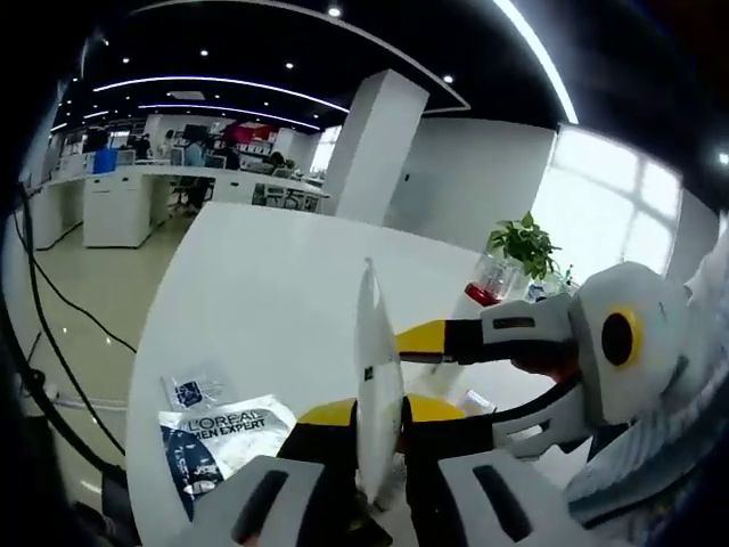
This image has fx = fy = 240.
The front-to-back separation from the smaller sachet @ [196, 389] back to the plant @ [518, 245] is 93 cm.
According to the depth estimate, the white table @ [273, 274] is 39 cm from the camera.
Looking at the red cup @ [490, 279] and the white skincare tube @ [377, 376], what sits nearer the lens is the white skincare tube.
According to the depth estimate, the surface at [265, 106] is 390 cm from the camera.
